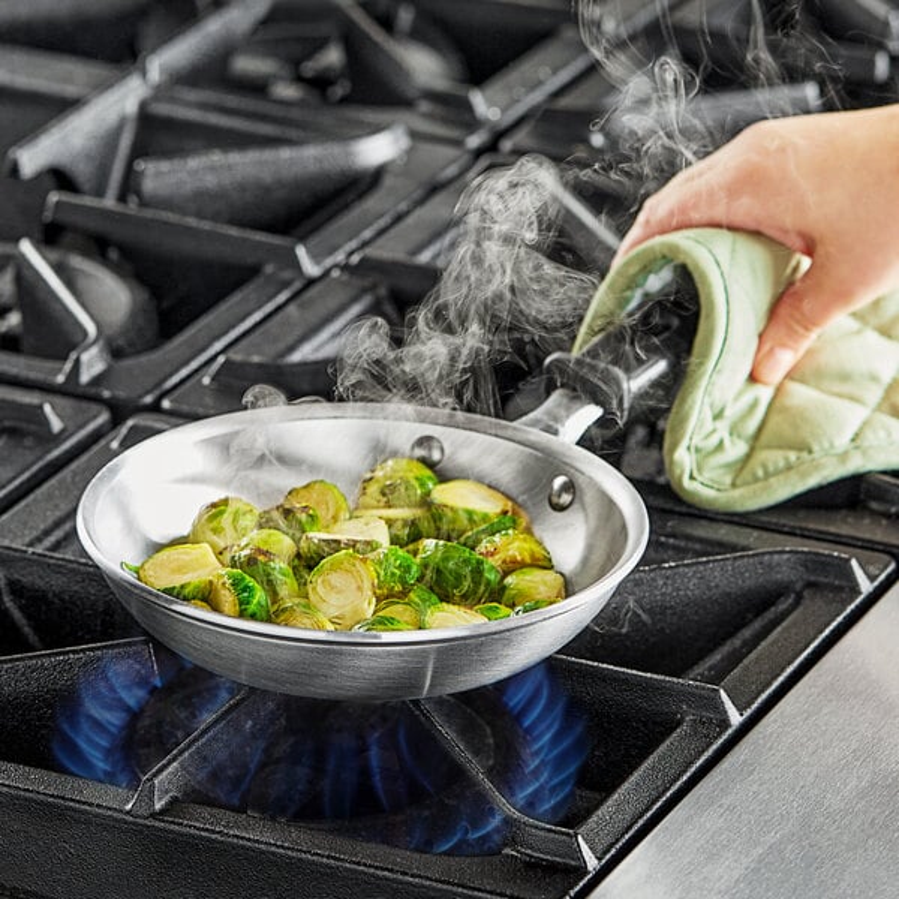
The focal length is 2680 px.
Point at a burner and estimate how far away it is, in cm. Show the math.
Pixel: (333, 752)
Edges: (59, 725), (576, 775)
Apparent size = √((576 - 59)² + (775 - 725)²) = 519 px
Actual size ≈ 17.9 cm
Depth = focal length · actual size / apparent size = 2680 · 17.9 / 519 = 92.4 cm
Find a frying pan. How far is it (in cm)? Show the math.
Pixel: (342, 456)
Edges: (81, 537), (648, 532)
Apparent size = √((648 - 81)² + (537 - 532)²) = 567 px
Actual size ≈ 20.7 cm
Depth = focal length · actual size / apparent size = 2680 · 20.7 / 567 = 97.8 cm
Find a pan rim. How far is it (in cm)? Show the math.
Pixel: (376, 411)
Edges: (80, 528), (646, 519)
Apparent size = √((646 - 80)² + (528 - 519)²) = 566 px
Actual size ≈ 20.4 cm
Depth = focal length · actual size / apparent size = 2680 · 20.4 / 566 = 96.6 cm
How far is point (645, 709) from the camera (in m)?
0.921
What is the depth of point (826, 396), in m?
1.088
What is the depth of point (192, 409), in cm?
110.8
